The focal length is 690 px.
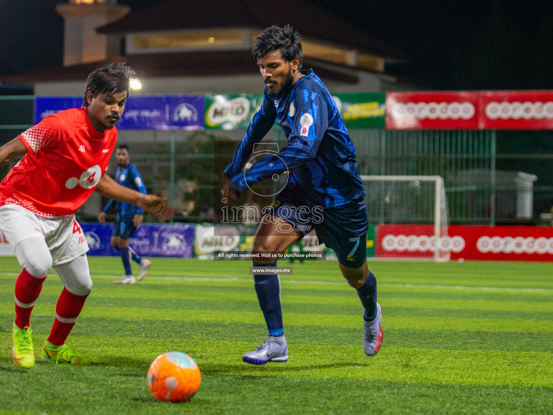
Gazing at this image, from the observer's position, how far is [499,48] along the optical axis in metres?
40.3

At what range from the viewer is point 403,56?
44.1 metres

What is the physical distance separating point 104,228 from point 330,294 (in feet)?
34.9

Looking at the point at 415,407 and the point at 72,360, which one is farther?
the point at 72,360

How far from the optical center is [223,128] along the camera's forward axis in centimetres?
2038

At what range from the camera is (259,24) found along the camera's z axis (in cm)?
3565

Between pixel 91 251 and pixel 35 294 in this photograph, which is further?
pixel 91 251

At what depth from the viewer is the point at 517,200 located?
2151cm

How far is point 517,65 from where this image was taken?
131ft

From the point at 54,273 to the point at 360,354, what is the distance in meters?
8.28

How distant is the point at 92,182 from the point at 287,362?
68.8 inches

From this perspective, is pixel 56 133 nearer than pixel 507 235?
Yes

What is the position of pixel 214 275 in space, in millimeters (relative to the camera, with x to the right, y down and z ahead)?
(-1149, 1273, 12786)

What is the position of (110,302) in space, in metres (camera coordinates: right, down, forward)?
(-1.93, 1.11, 7.94)

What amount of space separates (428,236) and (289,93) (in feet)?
51.6

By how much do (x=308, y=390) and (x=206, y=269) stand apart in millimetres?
10694

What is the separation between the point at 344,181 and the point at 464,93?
1648 centimetres

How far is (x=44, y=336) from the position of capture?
5389 mm

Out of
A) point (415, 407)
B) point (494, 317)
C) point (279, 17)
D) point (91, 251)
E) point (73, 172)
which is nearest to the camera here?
point (415, 407)

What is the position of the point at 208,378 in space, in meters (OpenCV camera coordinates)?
(-0.40, 1.01, 4.05)

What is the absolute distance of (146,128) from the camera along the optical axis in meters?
20.8

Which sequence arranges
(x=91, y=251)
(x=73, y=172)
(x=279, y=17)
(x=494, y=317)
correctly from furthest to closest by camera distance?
(x=279, y=17), (x=91, y=251), (x=494, y=317), (x=73, y=172)

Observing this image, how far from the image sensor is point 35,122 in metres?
21.2
